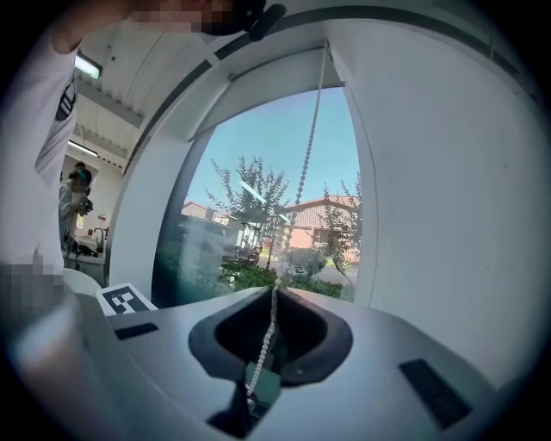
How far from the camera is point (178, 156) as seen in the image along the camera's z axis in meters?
0.563

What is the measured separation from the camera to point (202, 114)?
62.9 centimetres

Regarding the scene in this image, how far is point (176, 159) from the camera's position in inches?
21.86

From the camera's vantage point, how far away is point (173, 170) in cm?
54.9

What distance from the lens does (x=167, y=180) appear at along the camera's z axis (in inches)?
20.94
